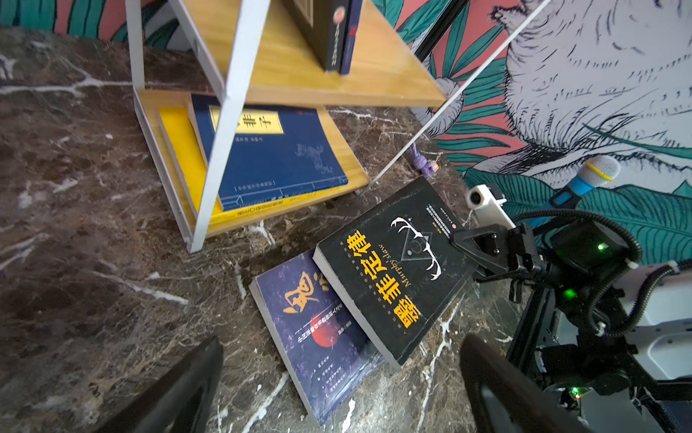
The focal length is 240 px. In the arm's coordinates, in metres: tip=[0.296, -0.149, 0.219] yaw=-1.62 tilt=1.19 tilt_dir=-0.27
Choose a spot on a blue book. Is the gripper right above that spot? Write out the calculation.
Blue book: pixel (282, 160)
Where the gripper would land: (240, 387)
Gap right in the picture ~ -0.014 m, after correcting for the viewing angle (in raw pixels, the point is right of the landing spot)
Gap up in the picture ~ 0.229 m
Picture right, in the arm's axes = (cos(yaw), sin(yaw)) = (cos(-1.62), sin(-1.62)) = (-0.049, -0.999)
Picture up, in the arm's axes = (-sin(yaw), cos(yaw)) = (0.999, -0.049)
Move = gap right * picture right + gap up * picture up = -0.014 * (-0.049, -0.999) + 0.229 * (0.999, -0.049) = (0.229, 0.003) m
New position = tip + move = (0.296, -0.149) + (0.229, 0.003) = (0.525, -0.146) m
Distance to move = sqrt(0.229**2 + 0.003**2) = 0.229 m
Lined up (within 0.02 m)? 0.229 >= 0.02, so no
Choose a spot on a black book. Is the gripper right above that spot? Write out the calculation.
Black book: pixel (318, 15)
Where the gripper would land: (240, 387)
Gap right in the picture ~ -0.038 m, after correcting for the viewing angle (in raw pixels, the point is right of the landing spot)
Gap up in the picture ~ 0.178 m
Picture right, in the arm's axes = (cos(yaw), sin(yaw)) = (cos(-1.62), sin(-1.62)) = (-0.049, -0.999)
Picture up, in the arm's axes = (-sin(yaw), cos(yaw)) = (0.999, -0.049)
Move = gap right * picture right + gap up * picture up = -0.038 * (-0.049, -0.999) + 0.178 * (0.999, -0.049) = (0.180, 0.029) m
New position = tip + move = (0.296, -0.149) + (0.180, 0.029) = (0.476, -0.120) m
Distance to move = sqrt(0.180**2 + 0.029**2) = 0.182 m
Lined up (within 0.02 m)? 0.182 >= 0.02, so no
